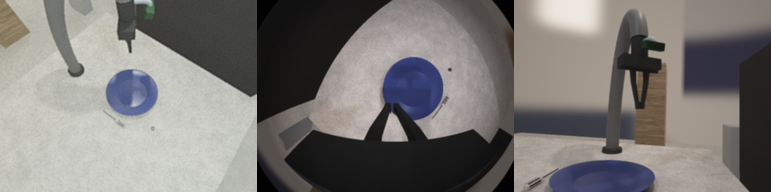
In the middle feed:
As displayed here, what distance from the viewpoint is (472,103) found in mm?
364

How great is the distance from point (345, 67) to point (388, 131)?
355mm

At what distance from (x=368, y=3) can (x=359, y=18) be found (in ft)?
0.39

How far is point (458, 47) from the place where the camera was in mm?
308

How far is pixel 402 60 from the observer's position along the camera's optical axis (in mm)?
320

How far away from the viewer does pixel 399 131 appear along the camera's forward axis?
0.41 m

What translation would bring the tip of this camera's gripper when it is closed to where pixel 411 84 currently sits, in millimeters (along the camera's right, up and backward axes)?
(96, 68, -182)

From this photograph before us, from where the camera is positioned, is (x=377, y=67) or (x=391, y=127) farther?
(x=391, y=127)

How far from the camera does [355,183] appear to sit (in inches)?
0.80

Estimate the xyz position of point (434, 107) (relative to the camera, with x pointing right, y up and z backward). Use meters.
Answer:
(0.218, -0.050, -0.356)

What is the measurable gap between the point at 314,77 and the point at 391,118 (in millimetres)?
547

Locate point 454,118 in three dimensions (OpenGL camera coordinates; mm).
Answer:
(387, -125, -385)

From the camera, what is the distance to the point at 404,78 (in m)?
0.35

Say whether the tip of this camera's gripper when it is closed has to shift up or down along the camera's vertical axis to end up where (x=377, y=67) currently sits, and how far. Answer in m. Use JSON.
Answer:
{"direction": "up", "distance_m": 0.137}

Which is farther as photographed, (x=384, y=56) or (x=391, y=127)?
(x=391, y=127)

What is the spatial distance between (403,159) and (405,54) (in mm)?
370

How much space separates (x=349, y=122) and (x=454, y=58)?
617 mm

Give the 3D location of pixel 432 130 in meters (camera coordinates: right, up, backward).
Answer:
(0.247, -0.181, -0.401)

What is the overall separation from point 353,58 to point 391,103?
25.1 centimetres

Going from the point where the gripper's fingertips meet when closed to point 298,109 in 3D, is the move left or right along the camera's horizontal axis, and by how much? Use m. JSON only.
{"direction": "left", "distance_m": 1.772}

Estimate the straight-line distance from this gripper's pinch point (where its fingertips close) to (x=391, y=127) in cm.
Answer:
26.4

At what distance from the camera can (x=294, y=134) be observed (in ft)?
2.46

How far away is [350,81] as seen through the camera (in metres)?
0.36

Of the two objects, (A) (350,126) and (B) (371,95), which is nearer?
(B) (371,95)

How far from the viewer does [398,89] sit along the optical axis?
361mm
